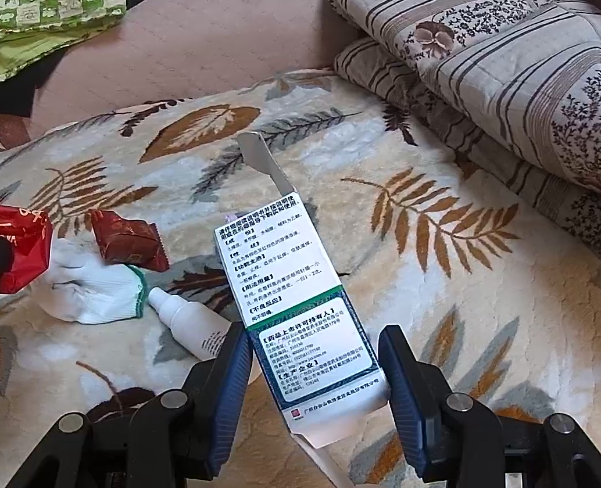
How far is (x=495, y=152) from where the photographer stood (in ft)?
1.186

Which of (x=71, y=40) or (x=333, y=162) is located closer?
(x=333, y=162)

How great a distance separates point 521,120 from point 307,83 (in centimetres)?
36.8

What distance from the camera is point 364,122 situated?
0.419 metres

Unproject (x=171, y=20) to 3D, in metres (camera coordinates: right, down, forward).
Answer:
(-0.217, -0.366, 0.476)

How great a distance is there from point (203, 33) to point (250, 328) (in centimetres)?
55.5

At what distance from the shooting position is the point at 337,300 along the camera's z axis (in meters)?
0.110

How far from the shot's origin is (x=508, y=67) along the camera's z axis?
28.7cm

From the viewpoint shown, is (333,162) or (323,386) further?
(333,162)

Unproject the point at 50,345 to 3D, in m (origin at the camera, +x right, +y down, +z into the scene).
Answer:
(-0.184, 0.074, 0.207)

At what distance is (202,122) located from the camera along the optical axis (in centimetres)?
44.0

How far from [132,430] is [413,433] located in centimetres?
6.3

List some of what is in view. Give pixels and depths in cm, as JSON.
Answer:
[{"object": "red packet", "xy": [128, 240], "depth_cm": 24.2}, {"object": "white glove", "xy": [99, 286], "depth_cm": 22.6}]

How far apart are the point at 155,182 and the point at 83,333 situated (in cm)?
17.6

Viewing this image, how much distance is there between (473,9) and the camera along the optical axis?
1.151 feet

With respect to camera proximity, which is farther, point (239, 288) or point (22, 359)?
point (22, 359)

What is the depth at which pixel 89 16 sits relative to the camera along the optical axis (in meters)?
0.392

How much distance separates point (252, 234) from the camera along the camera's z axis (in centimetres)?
12.4
